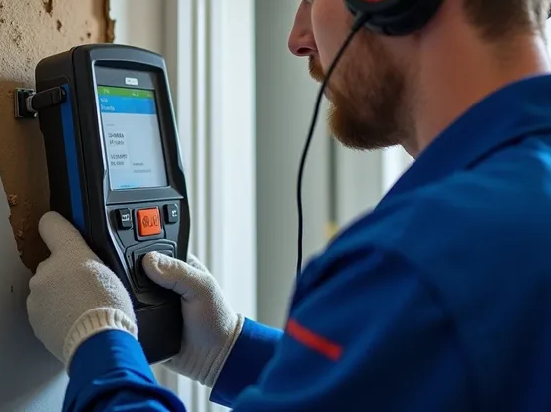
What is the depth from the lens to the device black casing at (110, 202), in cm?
77.9
